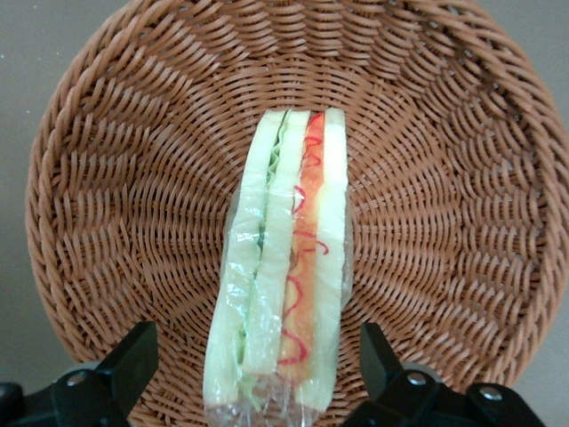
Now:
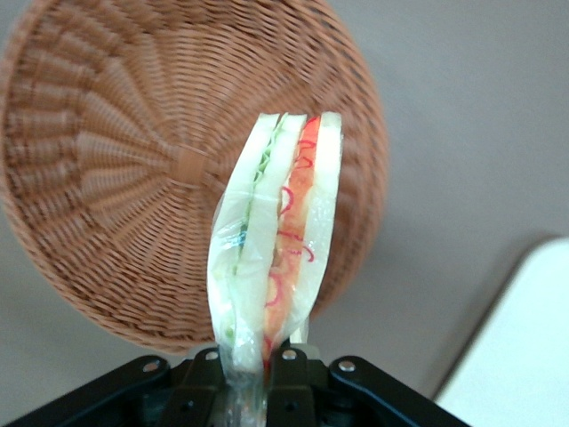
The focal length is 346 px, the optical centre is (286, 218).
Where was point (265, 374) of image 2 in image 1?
moved
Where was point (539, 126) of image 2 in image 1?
out of view
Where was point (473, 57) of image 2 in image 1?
out of view
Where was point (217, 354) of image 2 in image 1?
on the gripper
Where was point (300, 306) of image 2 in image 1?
moved
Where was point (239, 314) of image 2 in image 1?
moved
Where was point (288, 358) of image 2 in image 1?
on the gripper
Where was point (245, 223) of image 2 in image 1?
moved
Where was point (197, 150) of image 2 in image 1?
hidden
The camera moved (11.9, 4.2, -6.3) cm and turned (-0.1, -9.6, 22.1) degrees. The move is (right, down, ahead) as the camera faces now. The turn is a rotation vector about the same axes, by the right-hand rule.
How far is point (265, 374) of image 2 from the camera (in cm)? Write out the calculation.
In image 1: it moved, so can't triangulate
Depth ≈ 12.1 cm
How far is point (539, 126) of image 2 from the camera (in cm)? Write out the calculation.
In image 1: out of view, so can't triangulate
Depth ≈ 26.0 cm
